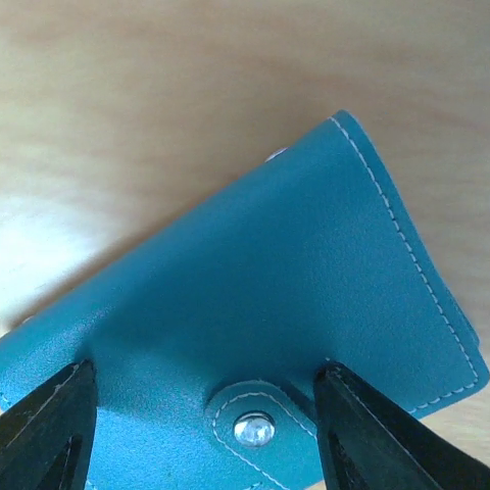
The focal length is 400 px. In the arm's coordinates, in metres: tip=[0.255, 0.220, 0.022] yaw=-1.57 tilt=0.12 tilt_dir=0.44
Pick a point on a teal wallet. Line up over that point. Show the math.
Teal wallet: at (301, 267)
Spot straight below the gripper: (204, 384)
Error right in the image ≈ 0.021 m
Error up in the image ≈ 0.030 m
Image right, in the arm's axes = (cos(yaw), sin(yaw)) = (cos(-1.57), sin(-1.57)) = (0.001, -1.000)
Image up, in the arm's axes = (-sin(yaw), cos(yaw)) = (1.000, 0.001)
Move = error right × image right + error up × image up = 0.021 × (0.001, -1.000) + 0.030 × (1.000, 0.001) = (0.030, -0.021) m
New position = tip + move = (0.255, 0.220) + (0.030, -0.021) = (0.285, 0.199) m
Distance to move = √(0.030² + (-0.021)²) = 0.037 m
Lined up already (within 0.02 m)? 0.037 ≥ 0.02, so no
